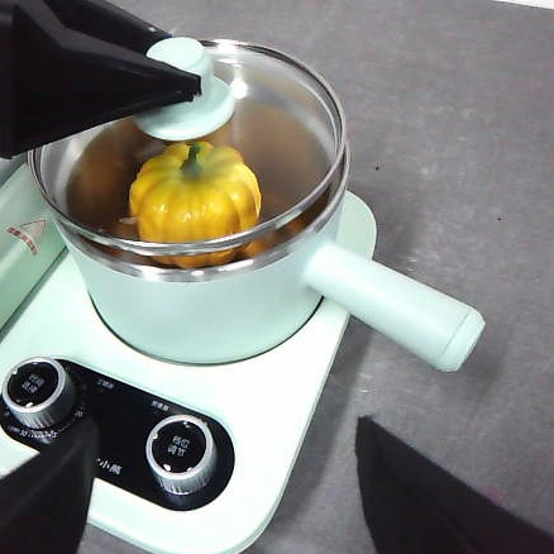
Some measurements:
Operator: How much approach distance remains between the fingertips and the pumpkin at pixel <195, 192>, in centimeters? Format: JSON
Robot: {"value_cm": 22.4}
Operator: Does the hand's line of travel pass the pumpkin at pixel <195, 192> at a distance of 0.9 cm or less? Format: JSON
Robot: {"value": false}
